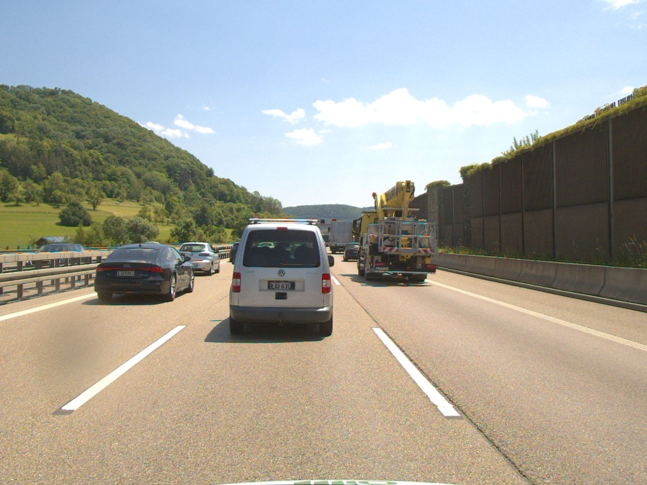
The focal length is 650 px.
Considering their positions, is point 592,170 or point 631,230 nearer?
point 631,230

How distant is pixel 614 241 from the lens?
2215cm

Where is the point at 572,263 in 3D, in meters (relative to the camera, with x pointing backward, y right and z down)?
(-20.80, 7.86, 0.63)

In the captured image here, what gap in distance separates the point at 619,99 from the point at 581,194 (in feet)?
12.6

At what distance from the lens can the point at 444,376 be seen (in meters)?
7.61

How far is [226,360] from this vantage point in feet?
28.0

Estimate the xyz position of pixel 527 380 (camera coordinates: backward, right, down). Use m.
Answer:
(-7.40, 2.29, 1.48)

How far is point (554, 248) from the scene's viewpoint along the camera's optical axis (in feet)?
90.0

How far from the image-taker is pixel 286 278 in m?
10.2

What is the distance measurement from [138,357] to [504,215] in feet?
93.6

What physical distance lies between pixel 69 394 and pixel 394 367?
3.80 meters

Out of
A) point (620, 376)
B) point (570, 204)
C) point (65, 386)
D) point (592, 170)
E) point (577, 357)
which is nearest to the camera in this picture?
point (65, 386)

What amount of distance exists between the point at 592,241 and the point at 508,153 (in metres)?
13.1

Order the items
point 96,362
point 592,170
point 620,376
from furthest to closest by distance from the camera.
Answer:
point 592,170
point 96,362
point 620,376

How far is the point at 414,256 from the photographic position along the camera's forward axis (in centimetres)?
2570

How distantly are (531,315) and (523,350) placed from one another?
16.3ft

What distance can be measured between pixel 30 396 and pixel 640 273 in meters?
14.9

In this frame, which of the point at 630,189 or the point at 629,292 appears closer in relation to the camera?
the point at 629,292

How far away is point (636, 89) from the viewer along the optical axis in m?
20.7

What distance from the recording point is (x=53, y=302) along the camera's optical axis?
53.7 feet

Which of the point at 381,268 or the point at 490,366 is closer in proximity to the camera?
the point at 490,366

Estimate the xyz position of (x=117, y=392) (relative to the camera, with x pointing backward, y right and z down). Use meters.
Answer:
(-6.81, -2.16, 1.50)

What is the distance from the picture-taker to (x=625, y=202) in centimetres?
2132
